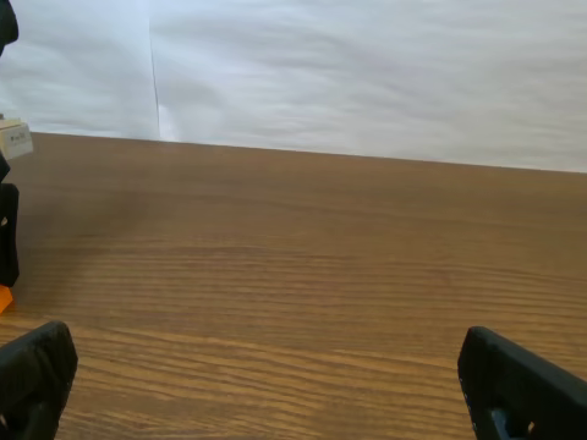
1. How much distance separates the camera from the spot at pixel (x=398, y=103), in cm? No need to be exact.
59 cm
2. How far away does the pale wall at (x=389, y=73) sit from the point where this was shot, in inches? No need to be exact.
22 in
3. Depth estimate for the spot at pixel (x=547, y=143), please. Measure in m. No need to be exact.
0.62 m
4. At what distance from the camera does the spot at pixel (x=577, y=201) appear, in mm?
564 mm
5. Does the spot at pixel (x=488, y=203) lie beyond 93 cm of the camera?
No
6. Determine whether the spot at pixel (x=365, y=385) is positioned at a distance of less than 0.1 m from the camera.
No
